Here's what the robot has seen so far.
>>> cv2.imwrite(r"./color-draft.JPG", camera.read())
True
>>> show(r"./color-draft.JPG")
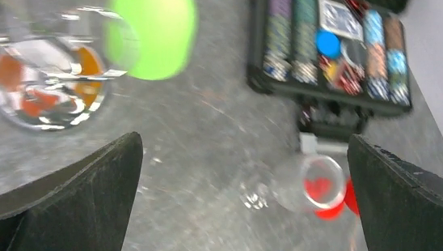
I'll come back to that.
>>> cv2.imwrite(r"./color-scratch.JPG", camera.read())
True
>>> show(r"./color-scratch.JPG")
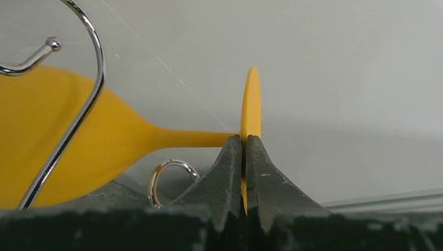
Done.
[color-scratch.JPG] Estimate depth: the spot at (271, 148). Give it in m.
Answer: 0.564 m.
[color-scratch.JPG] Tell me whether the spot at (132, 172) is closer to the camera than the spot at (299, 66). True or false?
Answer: False.
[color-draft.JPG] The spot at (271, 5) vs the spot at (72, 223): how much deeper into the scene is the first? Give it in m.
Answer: 0.482 m.
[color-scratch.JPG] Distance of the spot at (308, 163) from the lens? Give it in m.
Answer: 0.606 m.
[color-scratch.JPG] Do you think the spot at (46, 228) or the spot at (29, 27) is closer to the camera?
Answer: The spot at (46, 228).
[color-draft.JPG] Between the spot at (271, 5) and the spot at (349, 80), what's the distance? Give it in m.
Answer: 0.191 m.
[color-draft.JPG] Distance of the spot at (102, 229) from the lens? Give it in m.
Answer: 0.114 m.
